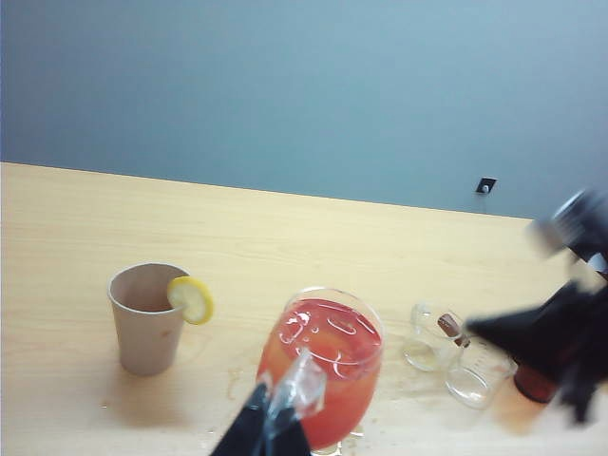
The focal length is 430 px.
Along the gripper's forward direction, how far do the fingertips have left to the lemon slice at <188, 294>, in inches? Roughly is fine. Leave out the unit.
10
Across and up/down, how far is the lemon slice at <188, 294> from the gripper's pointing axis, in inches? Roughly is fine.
left by 4 / down by 6
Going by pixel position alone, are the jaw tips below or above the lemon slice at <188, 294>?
below
